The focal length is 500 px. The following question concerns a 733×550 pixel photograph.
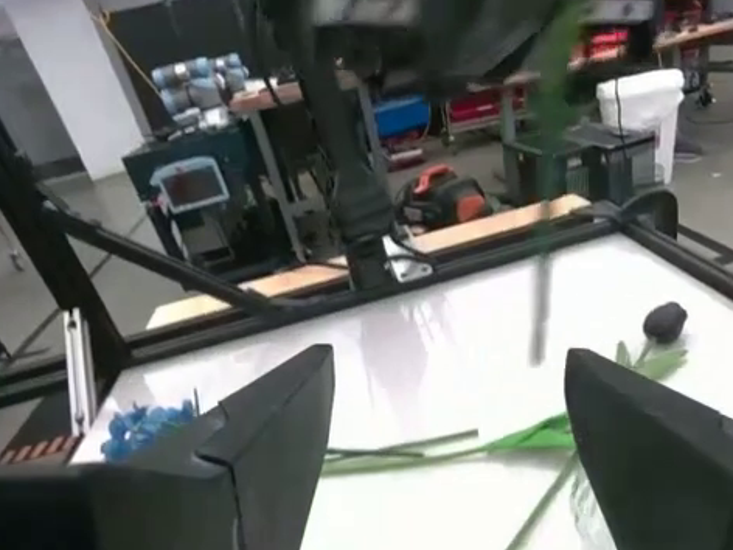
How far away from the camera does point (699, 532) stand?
6.1 centimetres

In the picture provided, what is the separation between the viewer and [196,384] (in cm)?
62.0

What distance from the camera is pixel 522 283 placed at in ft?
2.093

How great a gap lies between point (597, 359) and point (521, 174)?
2470 mm

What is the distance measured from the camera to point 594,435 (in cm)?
8.8

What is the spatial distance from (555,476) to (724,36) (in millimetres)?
3755

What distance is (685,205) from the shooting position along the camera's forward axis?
2.541m

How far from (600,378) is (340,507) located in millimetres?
367

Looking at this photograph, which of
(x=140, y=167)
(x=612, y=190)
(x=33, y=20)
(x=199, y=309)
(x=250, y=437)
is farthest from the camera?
(x=33, y=20)

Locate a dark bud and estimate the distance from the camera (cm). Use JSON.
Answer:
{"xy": [665, 320], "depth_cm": 46.3}

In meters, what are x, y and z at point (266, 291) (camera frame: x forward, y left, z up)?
(0.786, 0.152, -0.025)

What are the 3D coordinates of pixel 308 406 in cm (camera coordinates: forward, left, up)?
(8.4, 0.9, -2.2)

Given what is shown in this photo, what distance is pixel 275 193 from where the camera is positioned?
277.1 centimetres

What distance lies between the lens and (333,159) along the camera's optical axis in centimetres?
61.2

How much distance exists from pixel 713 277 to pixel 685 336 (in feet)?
0.352

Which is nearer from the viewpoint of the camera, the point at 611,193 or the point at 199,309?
the point at 199,309

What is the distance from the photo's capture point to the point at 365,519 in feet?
1.277

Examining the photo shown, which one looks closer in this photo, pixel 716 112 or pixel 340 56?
pixel 340 56
